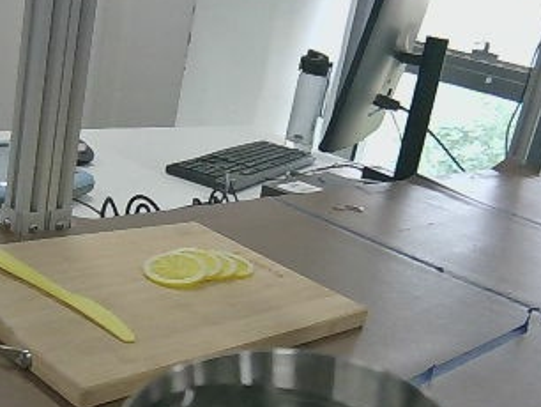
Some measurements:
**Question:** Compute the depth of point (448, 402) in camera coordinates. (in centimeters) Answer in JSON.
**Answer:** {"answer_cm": 65.9}

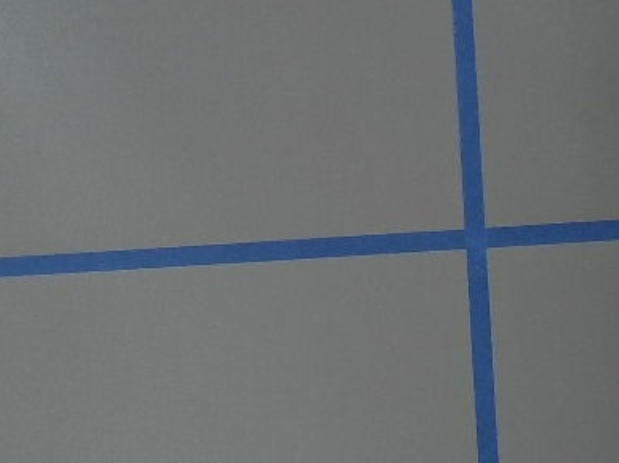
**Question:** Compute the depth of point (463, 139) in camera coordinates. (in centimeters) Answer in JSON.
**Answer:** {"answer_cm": 37.5}

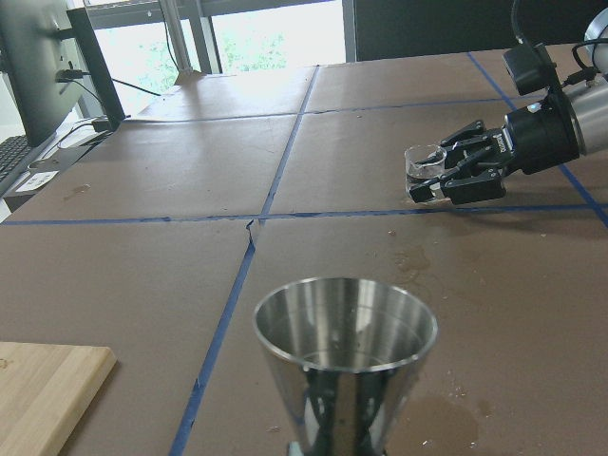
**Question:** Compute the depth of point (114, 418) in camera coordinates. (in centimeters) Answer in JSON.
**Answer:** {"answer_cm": 34.8}

